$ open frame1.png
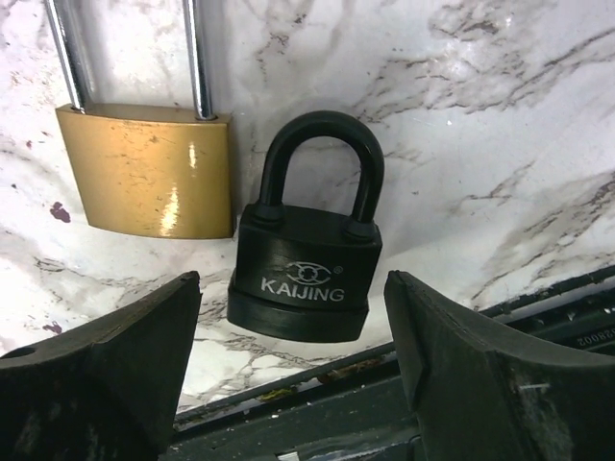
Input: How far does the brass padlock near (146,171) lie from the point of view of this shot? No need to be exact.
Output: approximately 126 millimetres
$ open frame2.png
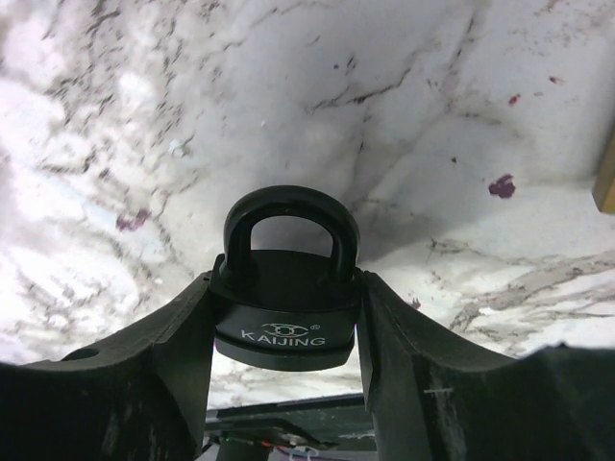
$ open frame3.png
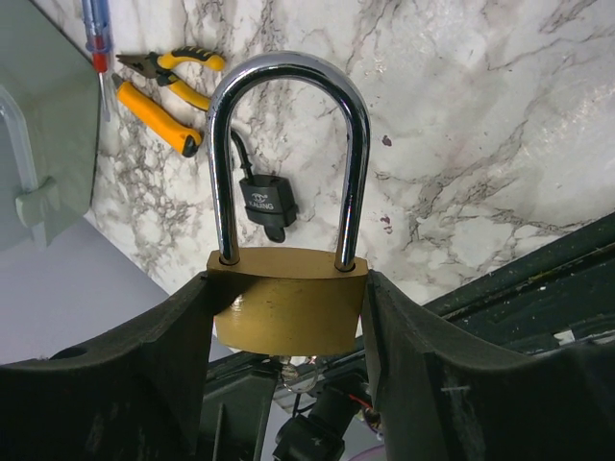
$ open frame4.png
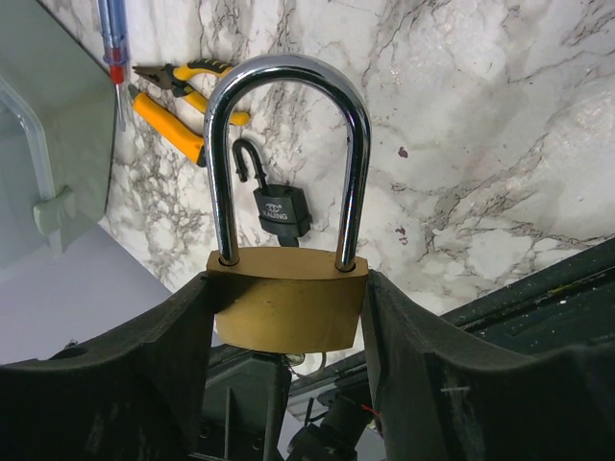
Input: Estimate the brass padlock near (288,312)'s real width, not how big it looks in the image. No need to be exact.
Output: approximately 45 millimetres
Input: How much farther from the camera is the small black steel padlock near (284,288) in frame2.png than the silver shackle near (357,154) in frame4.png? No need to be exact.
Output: 24 millimetres
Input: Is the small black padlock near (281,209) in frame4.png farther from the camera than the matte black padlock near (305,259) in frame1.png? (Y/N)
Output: Y
